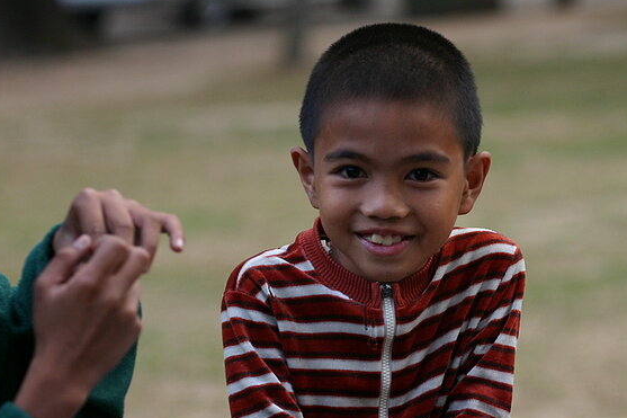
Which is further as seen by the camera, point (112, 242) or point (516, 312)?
point (516, 312)

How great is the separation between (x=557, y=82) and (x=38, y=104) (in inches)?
204

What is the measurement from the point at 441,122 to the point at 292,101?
18.7m

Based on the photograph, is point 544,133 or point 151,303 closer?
point 151,303

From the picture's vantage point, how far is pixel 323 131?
4489 mm

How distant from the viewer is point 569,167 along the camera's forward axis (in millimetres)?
17628

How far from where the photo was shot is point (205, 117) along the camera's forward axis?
72.8 feet

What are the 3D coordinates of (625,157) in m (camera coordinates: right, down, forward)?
(2.33, -0.39, 18.10)

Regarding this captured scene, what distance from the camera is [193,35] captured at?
108 ft

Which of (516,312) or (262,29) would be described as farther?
(262,29)

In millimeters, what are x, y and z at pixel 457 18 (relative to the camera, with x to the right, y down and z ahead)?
(1961, -2589, 33012)

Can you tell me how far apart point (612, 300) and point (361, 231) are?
8.06 m

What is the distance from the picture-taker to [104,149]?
19946 millimetres

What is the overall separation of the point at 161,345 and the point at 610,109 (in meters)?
10.7

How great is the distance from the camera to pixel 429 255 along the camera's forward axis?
4.43 meters

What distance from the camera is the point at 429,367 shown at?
4.56 metres

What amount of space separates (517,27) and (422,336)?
26.4 m

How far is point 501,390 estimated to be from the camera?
459 cm

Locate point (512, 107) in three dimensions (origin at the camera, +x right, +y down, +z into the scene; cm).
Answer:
(179, -91, 2180)

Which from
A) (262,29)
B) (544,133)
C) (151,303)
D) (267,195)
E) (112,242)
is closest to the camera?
(112,242)

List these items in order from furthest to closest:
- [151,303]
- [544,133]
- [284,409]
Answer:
1. [544,133]
2. [151,303]
3. [284,409]

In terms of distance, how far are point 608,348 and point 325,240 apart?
21.5ft

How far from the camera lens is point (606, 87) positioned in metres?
23.0
